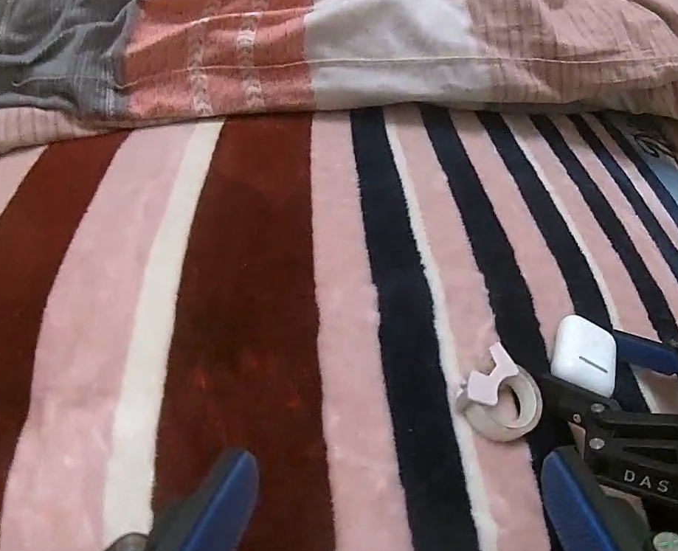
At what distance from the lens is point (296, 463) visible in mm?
178

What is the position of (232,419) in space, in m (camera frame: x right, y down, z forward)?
(-0.048, 0.061, 0.187)

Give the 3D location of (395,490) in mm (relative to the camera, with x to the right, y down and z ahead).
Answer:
(23, 91, 176)

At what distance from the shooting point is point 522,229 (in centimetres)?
31.4

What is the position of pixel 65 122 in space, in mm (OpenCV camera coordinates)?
(-226, -130, 307)

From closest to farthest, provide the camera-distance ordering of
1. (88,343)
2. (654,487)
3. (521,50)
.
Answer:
(654,487), (88,343), (521,50)

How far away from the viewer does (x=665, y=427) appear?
15.3 centimetres

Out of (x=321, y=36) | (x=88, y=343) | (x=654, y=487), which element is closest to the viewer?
(x=654, y=487)

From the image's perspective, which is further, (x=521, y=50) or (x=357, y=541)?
(x=521, y=50)

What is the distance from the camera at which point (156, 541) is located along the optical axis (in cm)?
7.4

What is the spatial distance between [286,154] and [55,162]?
18.2cm

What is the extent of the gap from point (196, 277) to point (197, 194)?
0.074 m

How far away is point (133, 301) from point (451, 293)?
0.178 metres

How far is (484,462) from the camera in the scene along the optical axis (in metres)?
0.191

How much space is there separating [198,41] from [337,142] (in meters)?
0.146

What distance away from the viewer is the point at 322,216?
0.938ft

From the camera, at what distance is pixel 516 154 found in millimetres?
394

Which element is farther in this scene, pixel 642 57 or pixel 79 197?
pixel 642 57

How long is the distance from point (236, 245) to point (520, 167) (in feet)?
0.864

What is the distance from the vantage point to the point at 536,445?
20.0 centimetres

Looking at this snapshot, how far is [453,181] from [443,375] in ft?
0.583

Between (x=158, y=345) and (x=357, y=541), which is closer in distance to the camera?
(x=357, y=541)

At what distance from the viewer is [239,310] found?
0.747ft
